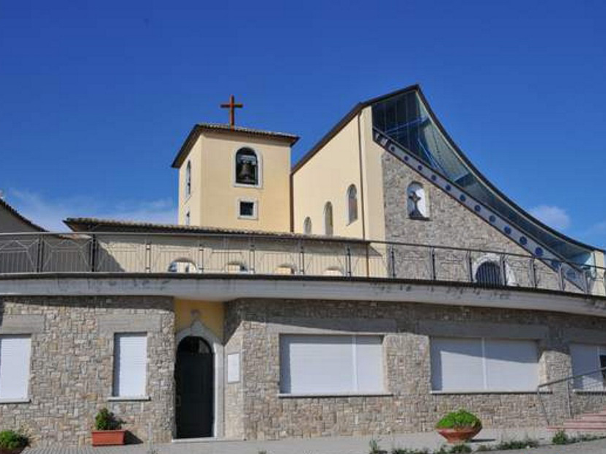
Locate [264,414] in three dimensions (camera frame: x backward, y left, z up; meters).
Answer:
(-19.36, 0.93, -4.58)

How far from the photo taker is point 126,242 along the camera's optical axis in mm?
22484

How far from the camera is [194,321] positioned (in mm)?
20353

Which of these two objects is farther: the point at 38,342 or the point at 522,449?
the point at 38,342

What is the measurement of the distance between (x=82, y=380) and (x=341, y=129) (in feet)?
45.7

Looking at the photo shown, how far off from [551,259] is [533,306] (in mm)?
1608

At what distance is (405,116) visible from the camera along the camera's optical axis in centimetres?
2895

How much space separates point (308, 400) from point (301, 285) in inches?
115

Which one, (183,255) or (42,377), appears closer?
(42,377)

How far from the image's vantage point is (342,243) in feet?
80.7

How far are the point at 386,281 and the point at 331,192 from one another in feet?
30.9

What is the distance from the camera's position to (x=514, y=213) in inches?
1117

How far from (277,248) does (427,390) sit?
20.1ft

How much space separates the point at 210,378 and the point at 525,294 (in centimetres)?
903

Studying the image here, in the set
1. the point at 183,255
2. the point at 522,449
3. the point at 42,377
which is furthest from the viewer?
the point at 183,255

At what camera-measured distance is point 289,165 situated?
3274cm

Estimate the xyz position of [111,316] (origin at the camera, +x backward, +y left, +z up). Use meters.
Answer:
(-19.30, 4.64, -2.18)

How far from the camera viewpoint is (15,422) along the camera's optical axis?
18.5 metres

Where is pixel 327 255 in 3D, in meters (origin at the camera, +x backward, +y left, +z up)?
(-24.52, -0.77, -0.90)

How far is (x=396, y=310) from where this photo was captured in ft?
69.6

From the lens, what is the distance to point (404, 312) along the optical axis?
838 inches

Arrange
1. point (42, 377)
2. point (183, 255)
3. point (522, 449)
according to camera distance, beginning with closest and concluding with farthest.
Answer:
point (522, 449)
point (42, 377)
point (183, 255)

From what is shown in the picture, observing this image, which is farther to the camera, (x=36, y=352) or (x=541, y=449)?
(x=36, y=352)
